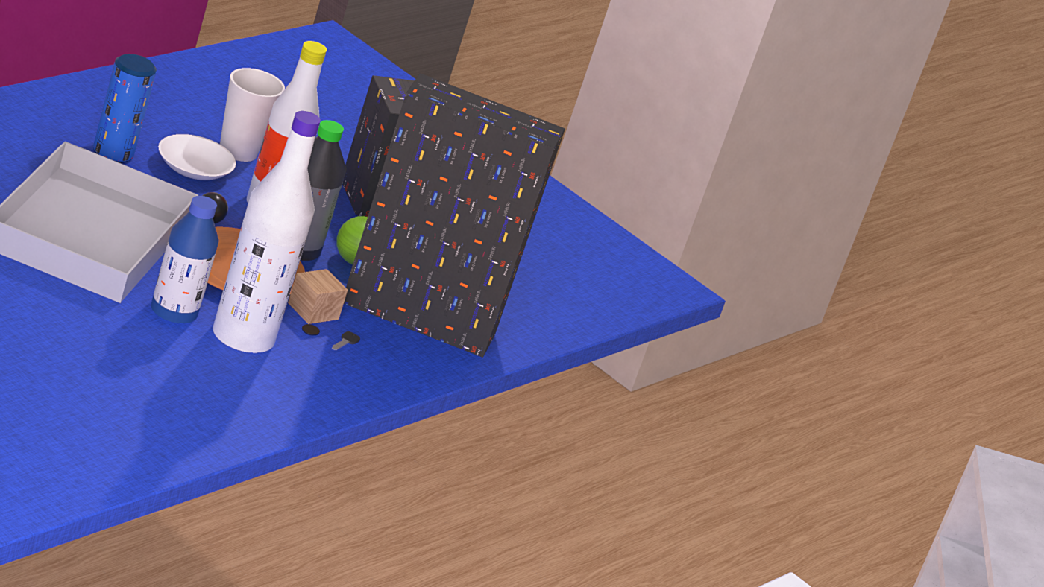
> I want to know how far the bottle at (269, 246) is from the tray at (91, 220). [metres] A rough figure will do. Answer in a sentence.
It comes to 0.3 meters.
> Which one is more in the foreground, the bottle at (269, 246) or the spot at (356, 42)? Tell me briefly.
Looks like the bottle at (269, 246).
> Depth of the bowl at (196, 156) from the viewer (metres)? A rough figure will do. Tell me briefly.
Roughly 4.1 meters.
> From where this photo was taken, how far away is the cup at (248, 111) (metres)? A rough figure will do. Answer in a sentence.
The cup at (248, 111) sits about 4.0 meters away.
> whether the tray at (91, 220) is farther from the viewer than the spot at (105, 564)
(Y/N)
N.
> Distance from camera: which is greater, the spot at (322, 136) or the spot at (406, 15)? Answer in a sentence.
It would be the spot at (406, 15).
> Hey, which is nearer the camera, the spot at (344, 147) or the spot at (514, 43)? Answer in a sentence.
The spot at (344, 147) is in front.
